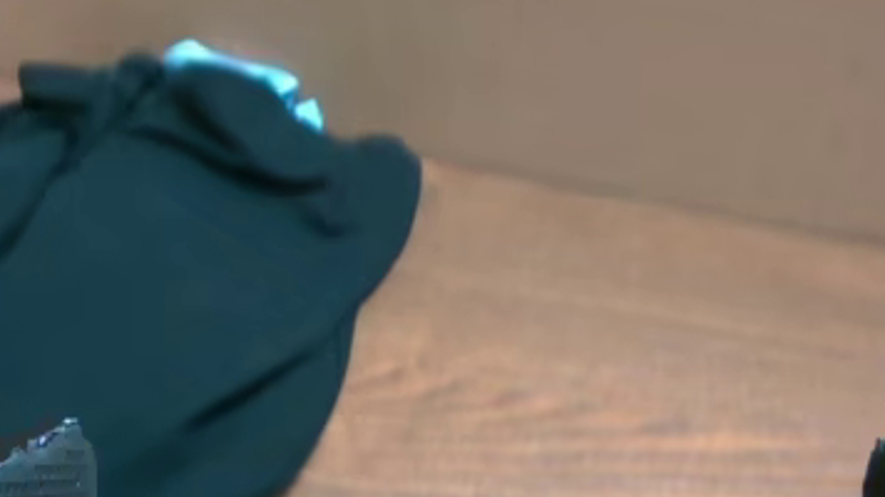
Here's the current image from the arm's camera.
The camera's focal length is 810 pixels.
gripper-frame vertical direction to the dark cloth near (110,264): down
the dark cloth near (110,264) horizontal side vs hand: left
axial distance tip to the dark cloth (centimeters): 28.6
